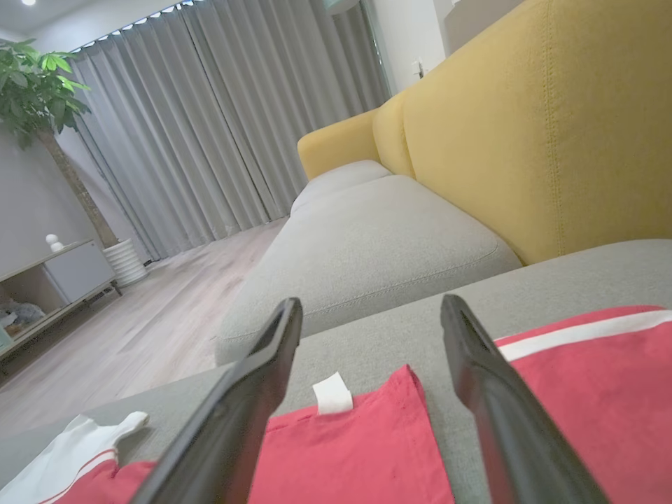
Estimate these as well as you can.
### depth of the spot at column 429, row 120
The camera is 40.0 inches from the spot at column 429, row 120.

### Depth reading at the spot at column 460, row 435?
Around 7.8 inches.

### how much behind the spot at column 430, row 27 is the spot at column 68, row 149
Around 67.1 inches deeper.

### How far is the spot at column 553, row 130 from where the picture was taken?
17.5 inches from the camera.

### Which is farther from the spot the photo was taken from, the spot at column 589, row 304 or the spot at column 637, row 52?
The spot at column 637, row 52 is the more distant one.

